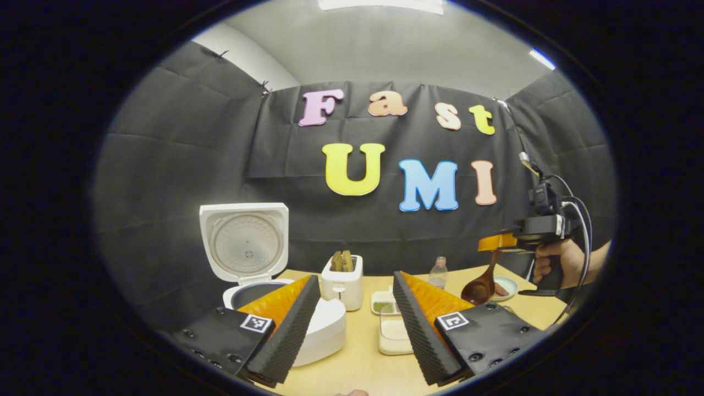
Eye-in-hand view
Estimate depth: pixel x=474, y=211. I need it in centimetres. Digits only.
85.1

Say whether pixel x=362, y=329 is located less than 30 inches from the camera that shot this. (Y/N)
Y

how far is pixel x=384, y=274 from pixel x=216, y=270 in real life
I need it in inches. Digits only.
33.4

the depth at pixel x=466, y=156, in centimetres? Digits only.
88.3

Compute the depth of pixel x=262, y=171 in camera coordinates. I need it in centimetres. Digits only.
96.3

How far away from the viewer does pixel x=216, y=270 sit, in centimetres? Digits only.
34.6

